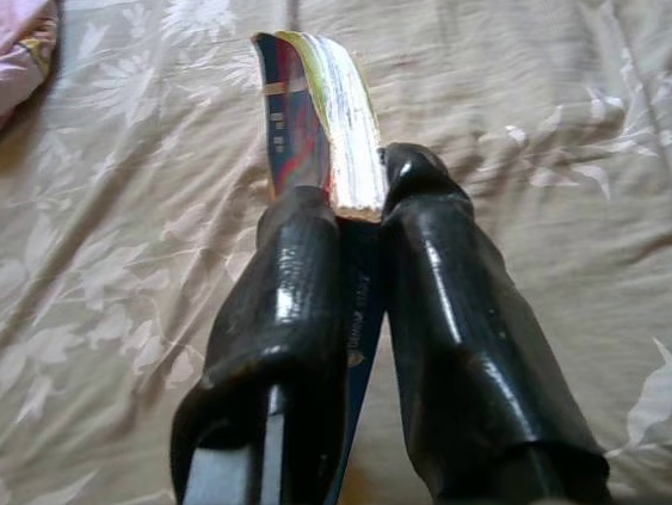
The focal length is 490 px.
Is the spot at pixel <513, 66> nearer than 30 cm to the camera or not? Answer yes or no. No
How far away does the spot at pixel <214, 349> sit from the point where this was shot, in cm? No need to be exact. 7 cm
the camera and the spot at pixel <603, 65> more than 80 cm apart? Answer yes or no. No
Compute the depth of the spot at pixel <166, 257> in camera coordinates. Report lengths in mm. 379 mm
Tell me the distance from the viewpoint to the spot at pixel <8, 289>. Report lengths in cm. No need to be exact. 38 cm
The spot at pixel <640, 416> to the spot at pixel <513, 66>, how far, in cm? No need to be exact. 29 cm
